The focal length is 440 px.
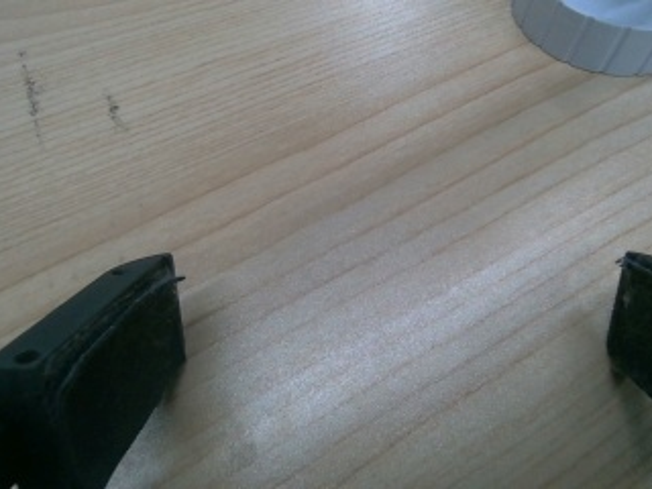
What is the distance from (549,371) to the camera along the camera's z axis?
92 millimetres

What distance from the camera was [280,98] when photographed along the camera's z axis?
13.0 centimetres

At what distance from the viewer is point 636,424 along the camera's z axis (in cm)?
8.6

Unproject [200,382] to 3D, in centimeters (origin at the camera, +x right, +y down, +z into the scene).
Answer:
(-2.6, 2.9, 9.5)

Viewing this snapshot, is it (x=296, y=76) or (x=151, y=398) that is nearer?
(x=151, y=398)

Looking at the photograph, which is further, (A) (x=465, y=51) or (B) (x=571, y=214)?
(A) (x=465, y=51)

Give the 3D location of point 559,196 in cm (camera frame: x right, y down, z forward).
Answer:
(6.0, -1.2, 11.1)

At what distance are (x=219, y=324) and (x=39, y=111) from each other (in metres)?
0.089

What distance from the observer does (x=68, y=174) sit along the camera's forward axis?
12.2cm

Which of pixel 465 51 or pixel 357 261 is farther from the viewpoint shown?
pixel 465 51

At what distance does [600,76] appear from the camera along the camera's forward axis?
5.05 inches

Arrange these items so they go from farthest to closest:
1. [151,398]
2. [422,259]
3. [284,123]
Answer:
[284,123] > [422,259] > [151,398]

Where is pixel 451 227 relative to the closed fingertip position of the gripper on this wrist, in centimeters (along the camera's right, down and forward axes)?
(1.6, -1.2, -0.4)

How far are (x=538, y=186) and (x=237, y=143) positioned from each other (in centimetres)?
8.2

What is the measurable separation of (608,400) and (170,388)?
0.092 m

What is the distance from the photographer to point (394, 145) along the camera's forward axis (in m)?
0.120

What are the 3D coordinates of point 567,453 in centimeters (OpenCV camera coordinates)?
(4.8, 4.1, 8.5)

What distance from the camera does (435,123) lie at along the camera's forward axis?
0.123 meters

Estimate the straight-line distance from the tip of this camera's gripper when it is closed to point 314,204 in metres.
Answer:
0.025

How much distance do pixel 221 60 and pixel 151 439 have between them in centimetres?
10.8

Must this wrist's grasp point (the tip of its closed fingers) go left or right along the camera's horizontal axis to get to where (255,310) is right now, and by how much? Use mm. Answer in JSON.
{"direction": "left", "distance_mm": 31}

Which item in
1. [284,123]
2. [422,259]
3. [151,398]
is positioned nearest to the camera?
[151,398]

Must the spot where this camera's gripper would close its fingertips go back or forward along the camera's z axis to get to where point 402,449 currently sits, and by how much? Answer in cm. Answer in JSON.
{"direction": "back", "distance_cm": 2.6}

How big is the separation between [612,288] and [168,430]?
0.336 ft

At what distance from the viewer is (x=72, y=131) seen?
0.421 ft

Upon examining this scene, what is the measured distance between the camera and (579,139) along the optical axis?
0.118 m

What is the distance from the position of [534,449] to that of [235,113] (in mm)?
112
